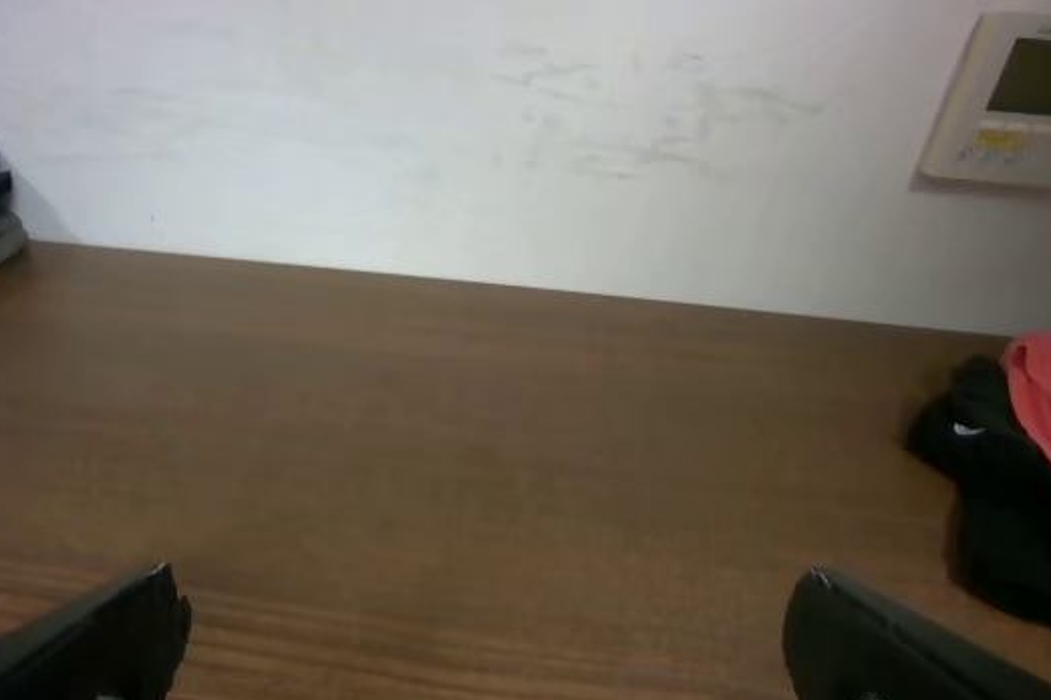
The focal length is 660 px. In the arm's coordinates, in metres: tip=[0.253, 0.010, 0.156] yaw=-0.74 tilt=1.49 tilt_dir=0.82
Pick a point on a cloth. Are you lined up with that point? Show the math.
Cloth: pixel (1033, 562)
Spot straight below the gripper: below the picture
Offset right in the picture ≈ 0.296 m
Offset up in the picture ≈ 0.177 m
Picture right, in the arm's axes = (cos(yaw), sin(yaw)) = (cos(-0.74), sin(-0.74)) = (0.738, -0.674)
Picture up, in the arm's axes = (-sin(yaw), cos(yaw)) = (0.674, 0.738)
Move = offset right × picture right + offset up × picture up = 0.296 × (0.738, -0.674) + 0.177 × (0.674, 0.738) = (0.338, -0.069) m
Target = tip + move = (0.253, 0.010) + (0.338, -0.069) = (0.591, -0.059) m
Length of the move = √(0.338² + (-0.069)²) = 0.345 m
Lined up (within 0.02 m)? 0.345 ≥ 0.02, so no
